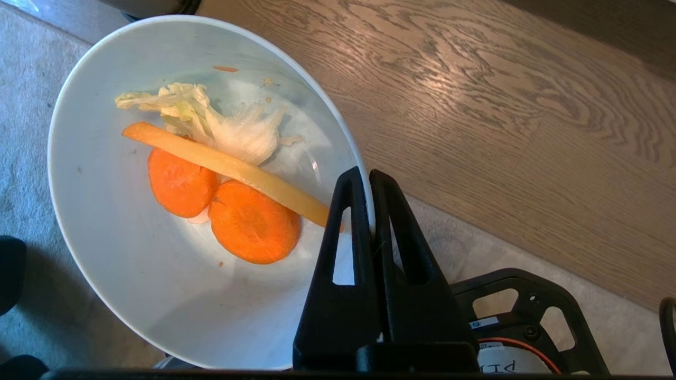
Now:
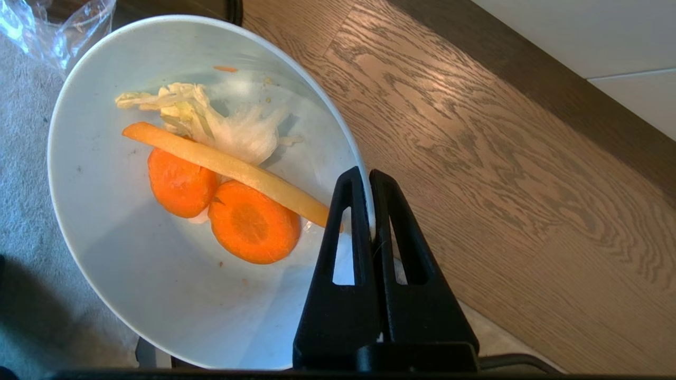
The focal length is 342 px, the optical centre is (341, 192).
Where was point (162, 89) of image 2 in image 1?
moved
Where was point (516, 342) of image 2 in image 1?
[522, 254]
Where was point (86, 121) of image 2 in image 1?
moved
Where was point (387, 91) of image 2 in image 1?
[344, 15]
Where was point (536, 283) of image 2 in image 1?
[531, 184]
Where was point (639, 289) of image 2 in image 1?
[643, 172]
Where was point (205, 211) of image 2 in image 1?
moved
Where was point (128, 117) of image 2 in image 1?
moved
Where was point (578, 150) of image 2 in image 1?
[541, 34]
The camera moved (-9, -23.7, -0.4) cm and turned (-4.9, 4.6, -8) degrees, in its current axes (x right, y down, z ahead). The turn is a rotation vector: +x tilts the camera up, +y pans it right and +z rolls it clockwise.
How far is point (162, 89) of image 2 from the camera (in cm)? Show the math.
Match in image 1: it moved, so can't triangulate
Depth ≈ 13.5 cm
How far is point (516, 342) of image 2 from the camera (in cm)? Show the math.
Match in image 1: (522, 254)
Lens distortion: small
Without the rotation = (522, 254) rotated by (4.9, -4.6, 8) degrees = (478, 244)
Shift in y = 244 - 342 = -98 px
Pixels from centre = 244 - 192 = 52 px
Depth = (focal length · move down - pixels from centre · move ahead) / shift = (342 · (-23.7) - 52 · (-0.4)) / (-98) = (-8105.4 - (-20.8)) / (-98) = -8084.6 / (-98) = 82.5 cm
